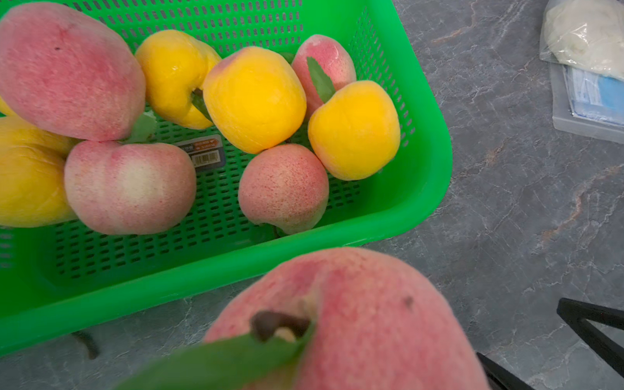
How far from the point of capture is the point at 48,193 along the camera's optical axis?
203mm

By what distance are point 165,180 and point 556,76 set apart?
0.48m

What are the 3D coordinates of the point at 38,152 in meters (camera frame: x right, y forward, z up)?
(-0.189, 0.199, 0.028)

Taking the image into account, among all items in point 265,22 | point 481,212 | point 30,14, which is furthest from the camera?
point 265,22

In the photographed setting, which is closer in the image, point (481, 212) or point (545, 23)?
point (481, 212)

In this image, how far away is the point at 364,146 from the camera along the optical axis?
0.607ft

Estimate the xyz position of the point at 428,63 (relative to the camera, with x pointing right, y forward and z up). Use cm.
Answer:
(14.9, 31.8, 15.6)

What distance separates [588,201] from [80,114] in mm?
478

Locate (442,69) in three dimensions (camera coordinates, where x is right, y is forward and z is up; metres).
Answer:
(0.166, 0.316, 0.149)

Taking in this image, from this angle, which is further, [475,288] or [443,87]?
[443,87]

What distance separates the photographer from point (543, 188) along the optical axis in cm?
27.6

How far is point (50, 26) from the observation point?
159mm

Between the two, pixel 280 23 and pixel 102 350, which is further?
pixel 280 23

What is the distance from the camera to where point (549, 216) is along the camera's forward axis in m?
0.27

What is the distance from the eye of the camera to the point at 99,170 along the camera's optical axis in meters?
0.18

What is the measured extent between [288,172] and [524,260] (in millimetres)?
257

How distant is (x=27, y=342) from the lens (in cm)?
13.6

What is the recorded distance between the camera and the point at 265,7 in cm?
28.2

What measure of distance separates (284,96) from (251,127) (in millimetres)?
32

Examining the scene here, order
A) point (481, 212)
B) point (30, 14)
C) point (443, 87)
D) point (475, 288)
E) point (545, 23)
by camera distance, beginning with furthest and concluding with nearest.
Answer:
point (545, 23)
point (443, 87)
point (481, 212)
point (475, 288)
point (30, 14)

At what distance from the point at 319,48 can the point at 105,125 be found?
0.17 meters

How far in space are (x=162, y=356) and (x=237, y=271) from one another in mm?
131

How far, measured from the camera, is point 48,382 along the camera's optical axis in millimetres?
210
